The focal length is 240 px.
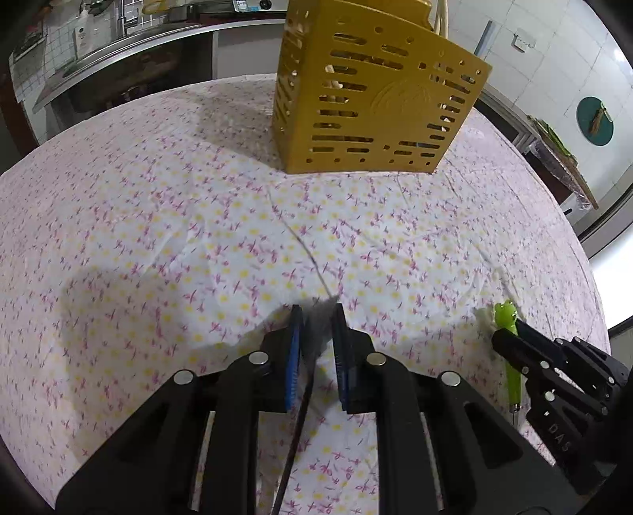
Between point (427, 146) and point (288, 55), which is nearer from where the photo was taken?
point (288, 55)

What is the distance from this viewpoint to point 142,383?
0.293 ft

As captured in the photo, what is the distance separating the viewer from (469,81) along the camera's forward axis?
0.416 feet

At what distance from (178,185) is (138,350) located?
0.113m

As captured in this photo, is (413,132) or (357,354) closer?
(357,354)

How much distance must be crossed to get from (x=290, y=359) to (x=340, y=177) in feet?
0.469

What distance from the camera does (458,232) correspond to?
18.4cm

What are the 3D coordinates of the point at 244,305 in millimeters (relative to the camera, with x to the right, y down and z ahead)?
(-38, 28, 123)

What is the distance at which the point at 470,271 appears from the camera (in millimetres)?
167

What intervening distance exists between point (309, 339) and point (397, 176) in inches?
6.18

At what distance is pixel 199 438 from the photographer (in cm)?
5.1

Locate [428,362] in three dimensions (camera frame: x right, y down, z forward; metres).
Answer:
(0.068, 0.066, 0.126)

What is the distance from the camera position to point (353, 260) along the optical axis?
15.0 cm

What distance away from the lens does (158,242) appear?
0.419ft

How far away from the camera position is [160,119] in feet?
0.604

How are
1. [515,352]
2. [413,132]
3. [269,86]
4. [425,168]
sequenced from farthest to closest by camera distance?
[269,86] → [425,168] → [413,132] → [515,352]

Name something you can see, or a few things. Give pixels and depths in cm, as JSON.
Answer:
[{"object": "metal spoon", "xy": [302, 409], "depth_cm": 10.3}]

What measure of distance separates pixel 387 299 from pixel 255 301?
77 millimetres
